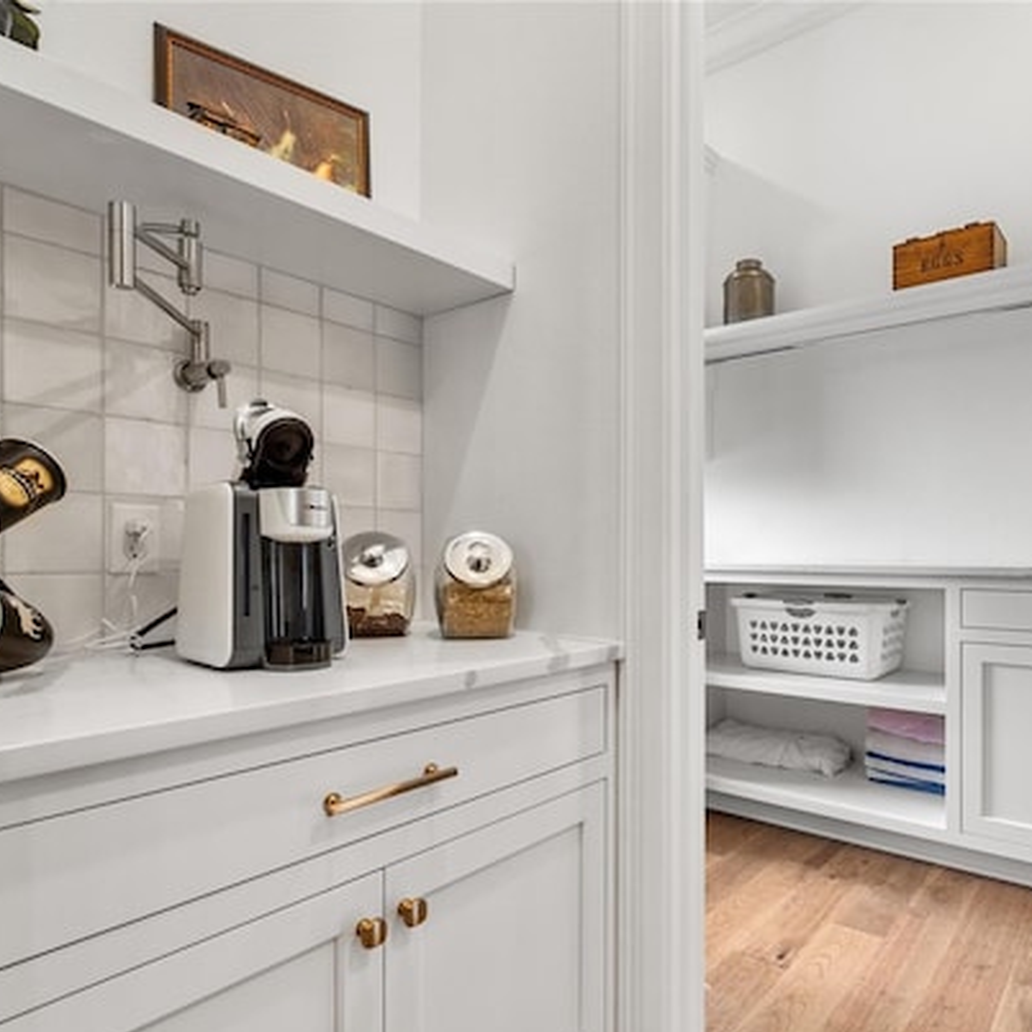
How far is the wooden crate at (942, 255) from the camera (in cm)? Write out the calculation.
Edge pixels: (891, 266), (1007, 242)
Actual span ≈ 35.9 cm
Span in the image = √((1007 - 891)² + (266 - 242)²) = 118 px
Focal length ≈ 790 px
Distance from the camera = focal length × actual span / span in the image = 790 × 35.9 / 118 = 240.3 cm
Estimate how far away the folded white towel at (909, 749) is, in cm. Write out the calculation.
Edge pixels: (864, 741), (945, 758)
Actual span ≈ 26.0 cm
Span in the image = √((945 - 864)² + (758 - 741)²) = 83 px
Distance from the camera = focal length × actual span / span in the image = 790 × 26.0 / 83 = 247.5 cm
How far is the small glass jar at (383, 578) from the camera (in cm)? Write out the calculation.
Edge pixels: (378, 531), (378, 637)
Actual span ≈ 18.2 cm
Span in the image = 637 - 531 = 106 px
Distance from the camera = focal length × actual span / span in the image = 790 × 18.2 / 106 = 135.6 cm
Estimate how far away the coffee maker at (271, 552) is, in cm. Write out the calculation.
Edge pixels: (261, 400), (261, 667)
Actual span ≈ 34.4 cm
Span in the image = 667 - 400 = 267 px
Distance from the camera = focal length × actual span / span in the image = 790 × 34.4 / 267 = 101.8 cm
